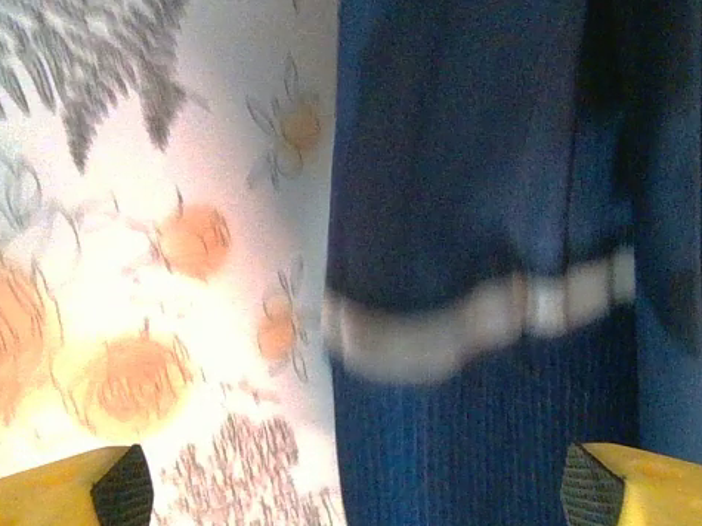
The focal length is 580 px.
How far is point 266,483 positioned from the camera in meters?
0.17

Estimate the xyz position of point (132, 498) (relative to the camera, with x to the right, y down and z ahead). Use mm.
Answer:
(-33, 36, 87)

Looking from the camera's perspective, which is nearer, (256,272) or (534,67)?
(534,67)

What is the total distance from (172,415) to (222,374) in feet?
0.06

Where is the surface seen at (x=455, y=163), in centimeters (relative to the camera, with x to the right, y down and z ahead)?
(2.3, -2.2, 12.7)

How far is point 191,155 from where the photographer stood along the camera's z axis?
0.14m

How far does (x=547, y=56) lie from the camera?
0.13m

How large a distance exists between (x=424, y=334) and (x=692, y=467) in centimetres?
5.8

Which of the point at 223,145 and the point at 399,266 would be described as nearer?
the point at 399,266

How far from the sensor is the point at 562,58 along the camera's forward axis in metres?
0.13

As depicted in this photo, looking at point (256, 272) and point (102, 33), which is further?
point (256, 272)

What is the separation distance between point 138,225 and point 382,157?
62 mm

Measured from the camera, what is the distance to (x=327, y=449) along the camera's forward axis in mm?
189

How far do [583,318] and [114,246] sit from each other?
112 millimetres

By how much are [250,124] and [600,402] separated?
4.45 inches

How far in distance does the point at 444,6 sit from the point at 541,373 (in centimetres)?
8.5

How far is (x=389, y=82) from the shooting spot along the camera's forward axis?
0.408 feet

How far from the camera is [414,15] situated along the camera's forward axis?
124mm

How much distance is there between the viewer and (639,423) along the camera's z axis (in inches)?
5.57

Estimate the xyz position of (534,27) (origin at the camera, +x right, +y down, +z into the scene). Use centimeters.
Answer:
(4.0, -5.1, 12.5)

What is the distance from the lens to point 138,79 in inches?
5.26
